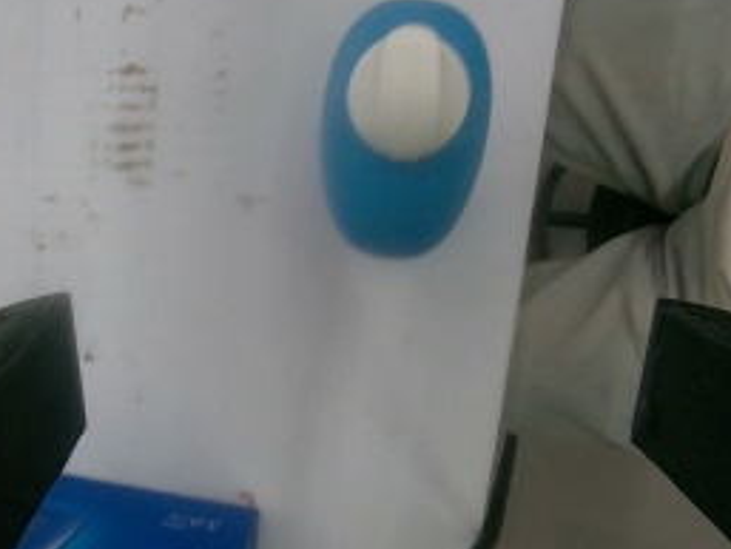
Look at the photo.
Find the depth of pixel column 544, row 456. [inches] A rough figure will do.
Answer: 41 in
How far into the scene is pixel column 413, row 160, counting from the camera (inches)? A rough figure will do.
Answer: 7 in
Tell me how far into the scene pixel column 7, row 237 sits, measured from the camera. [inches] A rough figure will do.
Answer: 14 in
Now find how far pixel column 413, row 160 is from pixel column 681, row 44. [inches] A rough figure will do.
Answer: 15 in
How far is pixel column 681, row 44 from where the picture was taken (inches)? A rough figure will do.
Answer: 18 in
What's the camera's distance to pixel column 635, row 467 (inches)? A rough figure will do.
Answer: 41 in
